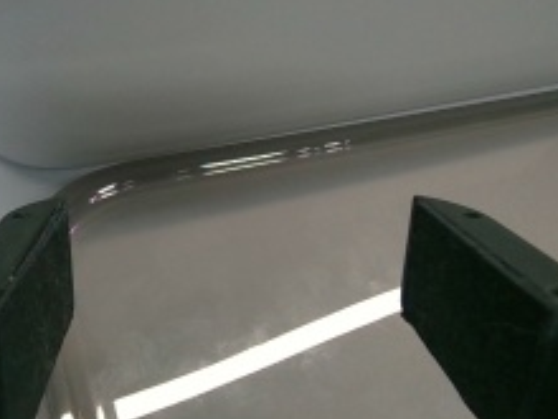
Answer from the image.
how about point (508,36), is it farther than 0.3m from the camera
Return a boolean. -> false
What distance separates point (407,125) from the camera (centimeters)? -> Its depth is about 20.8cm.
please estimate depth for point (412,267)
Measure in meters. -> That's 0.102m.
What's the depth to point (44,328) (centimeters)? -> Maybe 7.9cm.
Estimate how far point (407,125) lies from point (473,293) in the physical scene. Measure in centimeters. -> About 13.1cm apart.
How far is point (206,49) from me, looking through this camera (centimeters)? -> About 13.7cm.
